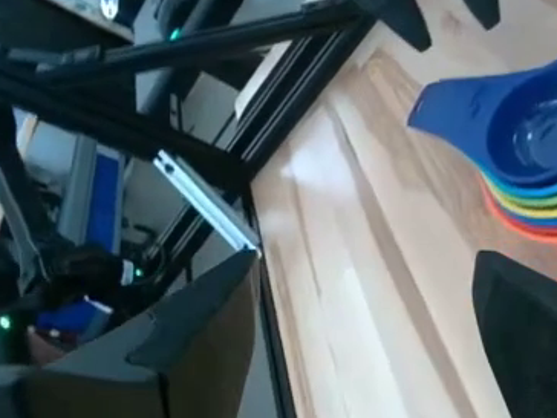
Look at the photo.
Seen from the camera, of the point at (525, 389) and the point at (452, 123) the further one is the point at (452, 123).
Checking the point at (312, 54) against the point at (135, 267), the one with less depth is the point at (312, 54).
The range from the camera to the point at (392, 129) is 39 cm.
